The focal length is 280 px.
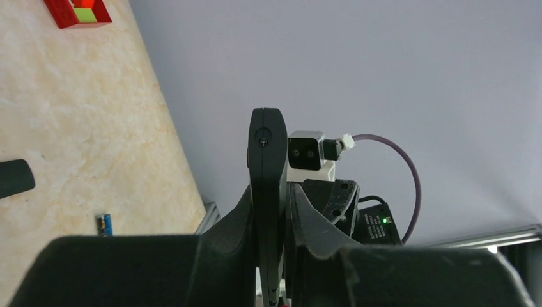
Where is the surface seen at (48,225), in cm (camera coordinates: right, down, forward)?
(-28.3, 8.9, 34.0)

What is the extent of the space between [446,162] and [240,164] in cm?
57.2

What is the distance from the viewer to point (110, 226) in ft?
1.388

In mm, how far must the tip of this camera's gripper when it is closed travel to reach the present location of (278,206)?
53

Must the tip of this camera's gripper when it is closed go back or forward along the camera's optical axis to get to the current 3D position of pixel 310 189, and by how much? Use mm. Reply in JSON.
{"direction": "forward", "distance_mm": 142}

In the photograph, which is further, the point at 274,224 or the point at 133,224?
the point at 133,224

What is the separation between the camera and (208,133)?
77.4cm

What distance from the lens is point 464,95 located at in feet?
2.282

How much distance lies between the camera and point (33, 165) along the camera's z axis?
1.111 ft

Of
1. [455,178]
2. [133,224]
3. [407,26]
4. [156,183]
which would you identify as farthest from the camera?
[455,178]

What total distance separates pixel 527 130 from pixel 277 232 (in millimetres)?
902

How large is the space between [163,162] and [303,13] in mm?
484

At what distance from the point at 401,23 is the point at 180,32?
54.3 centimetres

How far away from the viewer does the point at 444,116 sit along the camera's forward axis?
0.714 metres

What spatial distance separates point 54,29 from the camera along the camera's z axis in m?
0.415

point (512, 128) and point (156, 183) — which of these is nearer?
point (156, 183)

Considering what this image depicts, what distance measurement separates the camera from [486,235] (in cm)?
81.5

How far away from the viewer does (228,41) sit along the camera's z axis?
0.694m

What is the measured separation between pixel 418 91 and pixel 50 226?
2.559 ft

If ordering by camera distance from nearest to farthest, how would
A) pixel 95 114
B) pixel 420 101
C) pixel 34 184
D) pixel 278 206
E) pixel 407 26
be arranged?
pixel 278 206, pixel 34 184, pixel 95 114, pixel 407 26, pixel 420 101

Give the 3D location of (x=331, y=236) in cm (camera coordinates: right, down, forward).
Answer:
(1.8, 2.6, 8.7)

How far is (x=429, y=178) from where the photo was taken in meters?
0.773

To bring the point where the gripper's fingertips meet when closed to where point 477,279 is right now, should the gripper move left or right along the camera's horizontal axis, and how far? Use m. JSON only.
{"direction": "right", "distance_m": 0.024}

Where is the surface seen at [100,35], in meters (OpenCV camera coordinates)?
(-0.330, -0.222, 0.513)

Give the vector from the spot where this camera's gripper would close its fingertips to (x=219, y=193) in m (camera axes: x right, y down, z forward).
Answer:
(-0.169, 0.101, 0.685)

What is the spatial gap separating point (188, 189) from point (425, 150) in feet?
2.121

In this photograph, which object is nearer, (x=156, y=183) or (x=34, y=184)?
(x=34, y=184)
